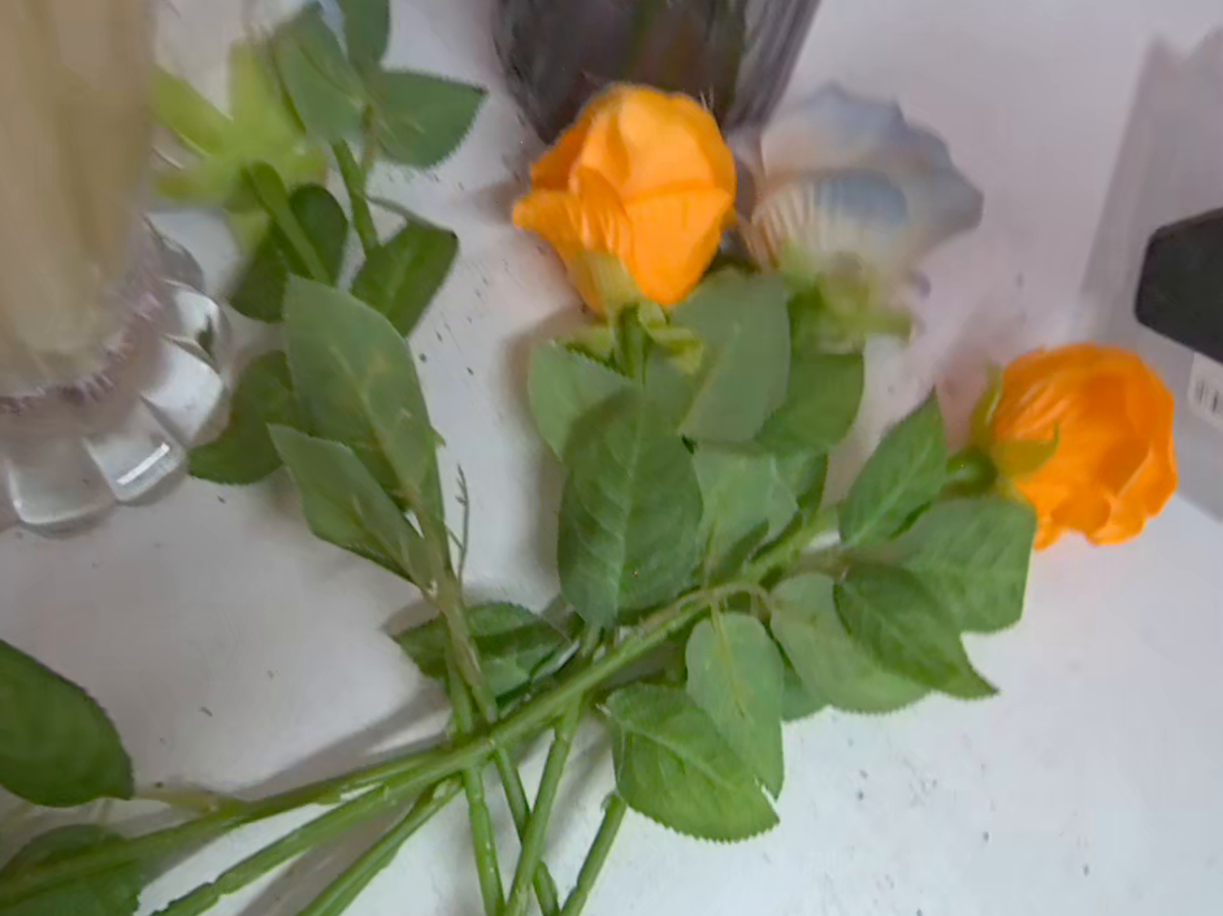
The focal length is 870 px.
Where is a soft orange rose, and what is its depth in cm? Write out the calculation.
Location: (627, 202)
Edge pixels: (563, 135), (710, 263)
Size in pixels = sqrt((710 - 563)^2 + (263 - 135)^2) = 195 px
Actual size ≈ 5.5 cm
Depth = focal length * actual size / size in pixels = 870 * 5.5 / 195 = 24.5 cm
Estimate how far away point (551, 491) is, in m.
0.26
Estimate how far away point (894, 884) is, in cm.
25.8
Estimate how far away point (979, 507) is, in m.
0.27
